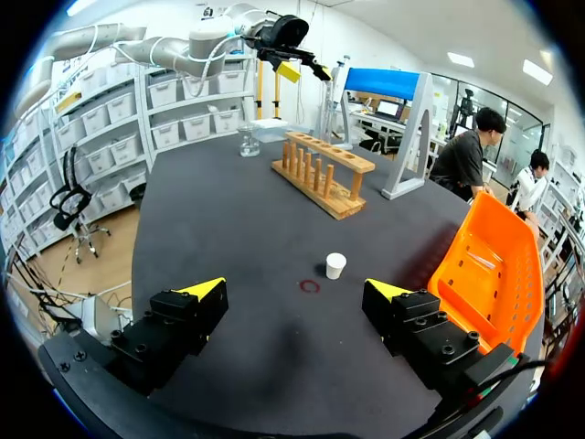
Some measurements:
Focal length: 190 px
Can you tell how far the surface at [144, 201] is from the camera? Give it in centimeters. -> 33.3 centimeters
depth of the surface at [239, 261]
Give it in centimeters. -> 22.9 centimeters
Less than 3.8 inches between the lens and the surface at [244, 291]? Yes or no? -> no
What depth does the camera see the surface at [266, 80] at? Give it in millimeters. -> 2047 millimeters
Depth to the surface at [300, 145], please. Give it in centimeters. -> 61.4 centimeters
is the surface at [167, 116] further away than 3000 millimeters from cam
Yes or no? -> no
